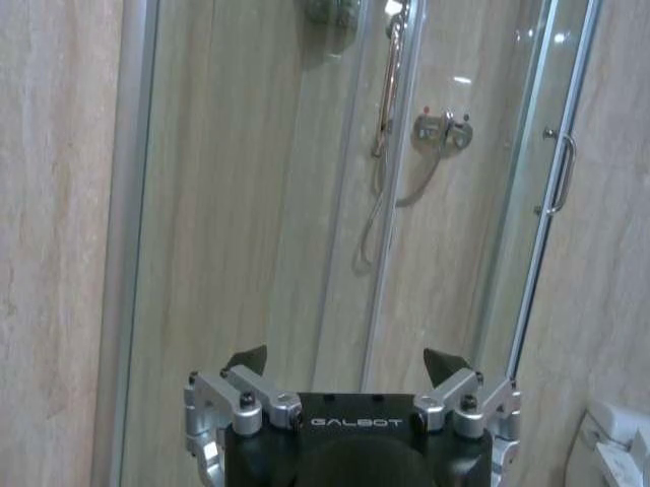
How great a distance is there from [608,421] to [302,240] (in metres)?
1.162

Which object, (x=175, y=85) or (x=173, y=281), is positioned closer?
(x=175, y=85)

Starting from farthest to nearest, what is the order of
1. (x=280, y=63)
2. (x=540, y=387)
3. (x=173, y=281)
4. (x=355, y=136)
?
(x=540, y=387), (x=280, y=63), (x=173, y=281), (x=355, y=136)

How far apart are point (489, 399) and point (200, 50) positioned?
68.6 cm

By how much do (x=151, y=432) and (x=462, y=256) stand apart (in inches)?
42.76

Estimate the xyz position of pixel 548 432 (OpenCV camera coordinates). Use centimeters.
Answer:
(83.1, 52.5, 124.8)

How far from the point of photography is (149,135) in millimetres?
601

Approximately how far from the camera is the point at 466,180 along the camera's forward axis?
125.1 cm

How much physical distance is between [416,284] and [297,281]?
0.483m

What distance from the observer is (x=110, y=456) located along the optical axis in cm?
65.3

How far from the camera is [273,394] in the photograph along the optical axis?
0.143 m

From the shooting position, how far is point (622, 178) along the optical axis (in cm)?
115.2

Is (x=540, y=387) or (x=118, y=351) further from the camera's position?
(x=540, y=387)

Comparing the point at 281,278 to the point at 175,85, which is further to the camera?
the point at 281,278

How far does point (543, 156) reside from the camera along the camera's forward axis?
84.9cm

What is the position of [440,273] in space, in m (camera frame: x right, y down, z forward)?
(0.432, 0.075, 1.288)

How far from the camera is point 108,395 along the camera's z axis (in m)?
0.639

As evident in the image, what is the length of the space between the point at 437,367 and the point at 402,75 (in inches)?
18.12

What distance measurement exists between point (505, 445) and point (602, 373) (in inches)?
56.28

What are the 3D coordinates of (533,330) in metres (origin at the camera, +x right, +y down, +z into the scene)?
(0.742, 0.225, 1.199)

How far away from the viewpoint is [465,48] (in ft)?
3.999

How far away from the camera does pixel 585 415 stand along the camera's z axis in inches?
47.64

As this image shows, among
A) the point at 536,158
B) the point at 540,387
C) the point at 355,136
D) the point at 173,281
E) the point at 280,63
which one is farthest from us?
the point at 540,387
